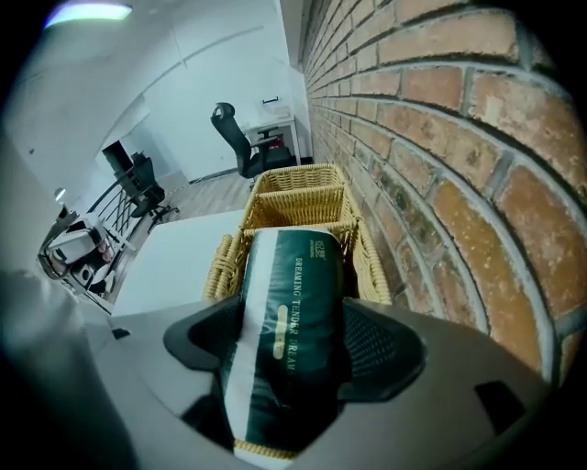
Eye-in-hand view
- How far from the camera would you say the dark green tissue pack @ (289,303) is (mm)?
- 80 millimeters
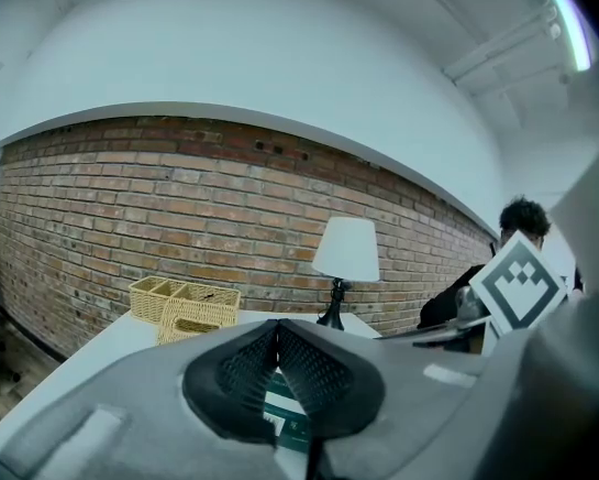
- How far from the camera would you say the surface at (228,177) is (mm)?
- 575 millimeters
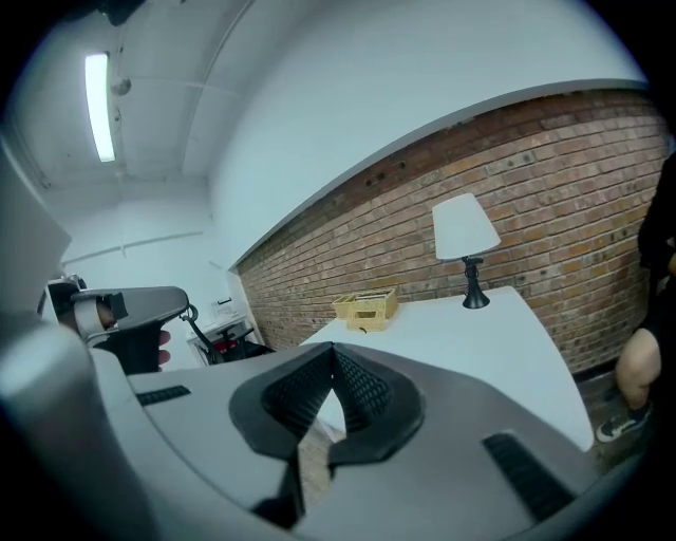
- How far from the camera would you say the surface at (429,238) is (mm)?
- 668 millimeters
